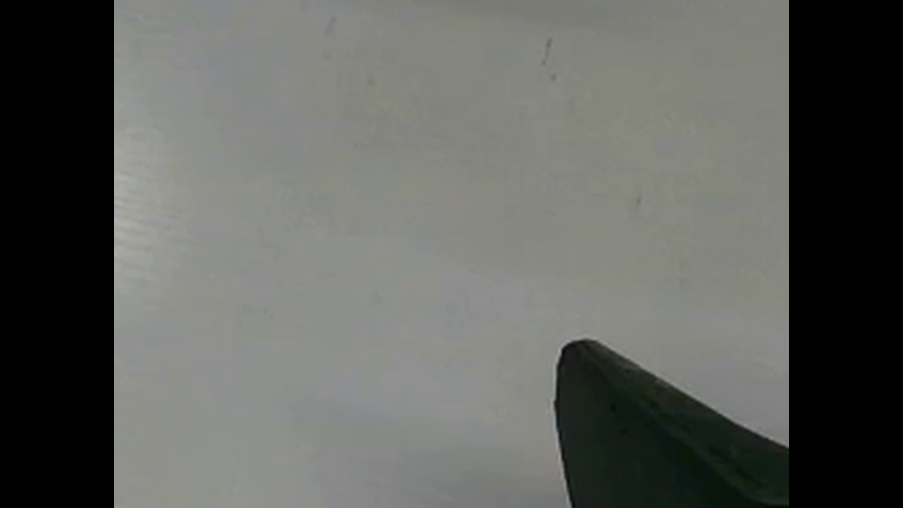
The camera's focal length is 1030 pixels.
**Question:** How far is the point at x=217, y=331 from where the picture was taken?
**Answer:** 32.3 centimeters.

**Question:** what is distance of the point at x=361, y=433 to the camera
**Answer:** 32.7 centimeters.

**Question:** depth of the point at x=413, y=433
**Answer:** 32.9 centimeters.

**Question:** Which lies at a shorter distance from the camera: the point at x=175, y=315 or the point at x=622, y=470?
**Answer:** The point at x=622, y=470.

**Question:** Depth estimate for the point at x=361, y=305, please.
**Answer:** 32.9 centimeters.

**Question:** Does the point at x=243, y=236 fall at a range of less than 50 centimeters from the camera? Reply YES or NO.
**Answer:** YES.

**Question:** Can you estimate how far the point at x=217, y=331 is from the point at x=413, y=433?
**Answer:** 7.0 centimeters.

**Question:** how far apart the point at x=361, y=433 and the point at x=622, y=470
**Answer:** 21.2 centimeters.

